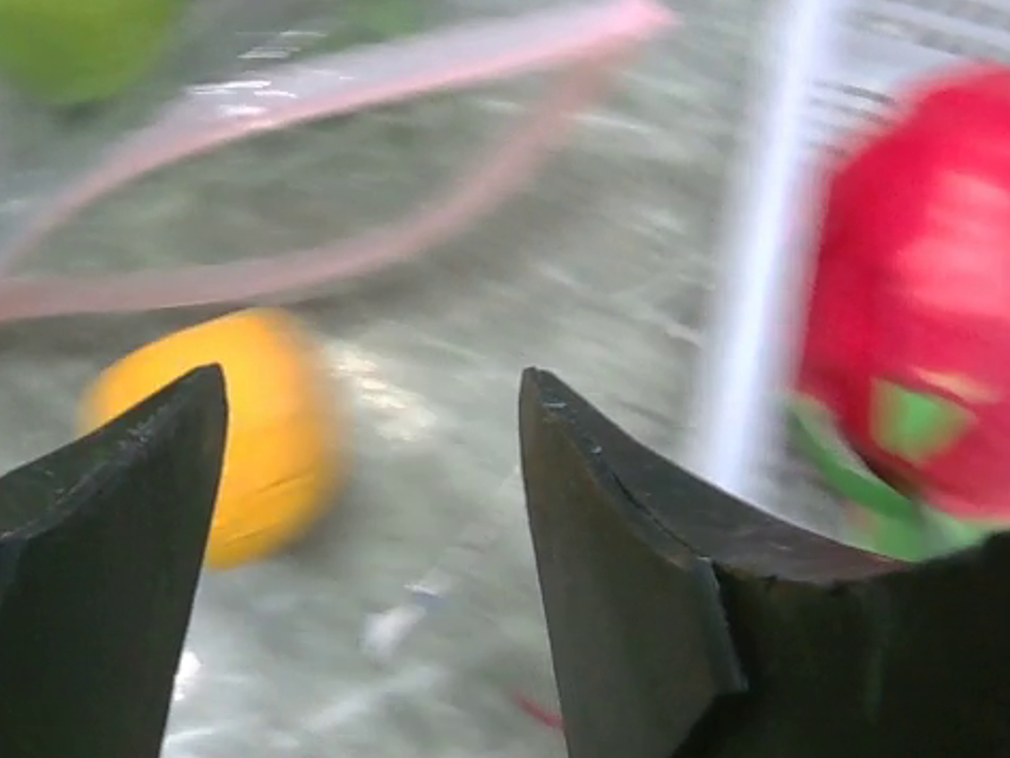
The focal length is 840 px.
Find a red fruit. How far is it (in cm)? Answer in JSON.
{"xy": [934, 334], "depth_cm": 19.7}
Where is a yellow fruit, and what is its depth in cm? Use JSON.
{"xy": [285, 470], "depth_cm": 22.6}
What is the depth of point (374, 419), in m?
0.276
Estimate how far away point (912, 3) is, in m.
0.298
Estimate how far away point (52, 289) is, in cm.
28.8
